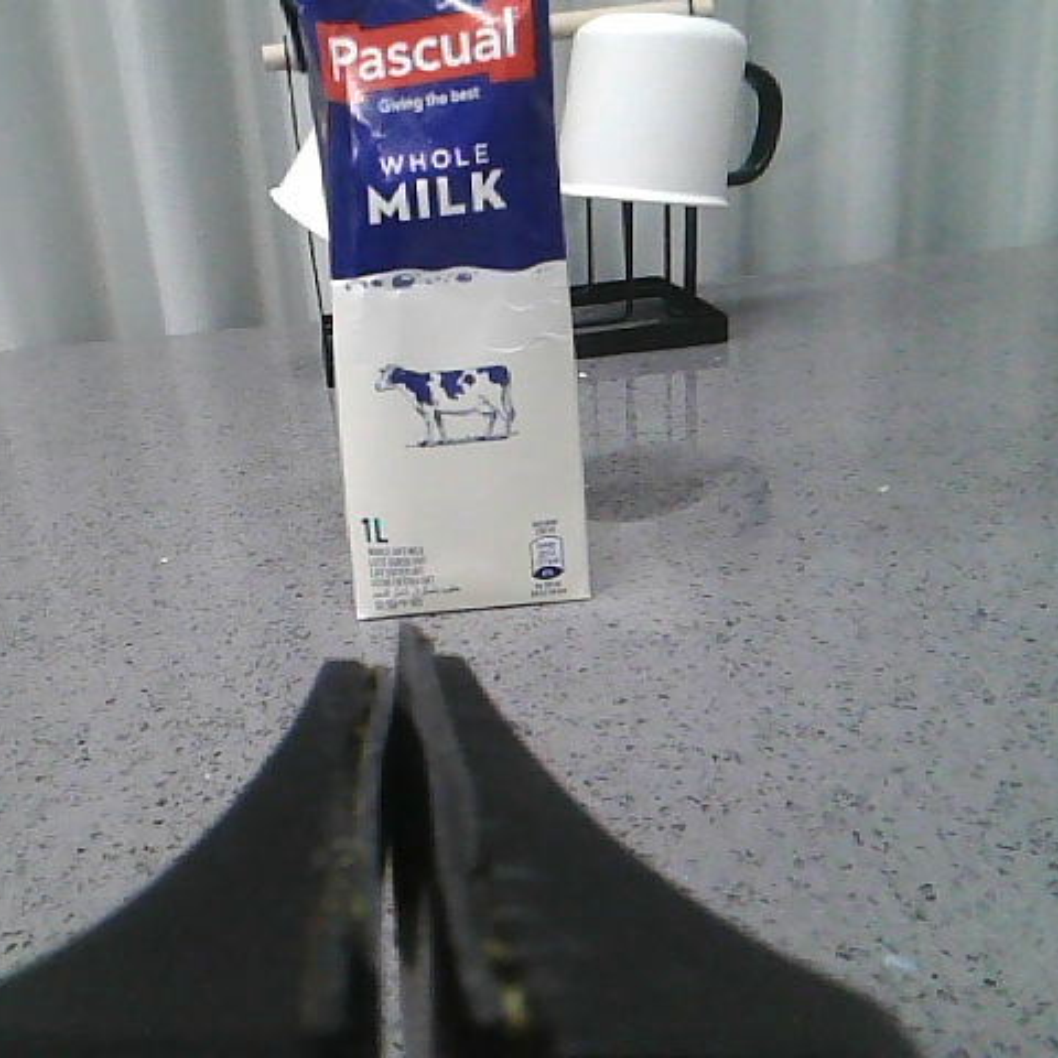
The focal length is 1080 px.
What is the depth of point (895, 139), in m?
0.739
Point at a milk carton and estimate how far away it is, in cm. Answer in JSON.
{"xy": [435, 93], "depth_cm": 27.9}
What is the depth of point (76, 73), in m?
0.730
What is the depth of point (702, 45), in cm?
52.0
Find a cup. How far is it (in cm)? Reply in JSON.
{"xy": [655, 78], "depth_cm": 52.3}
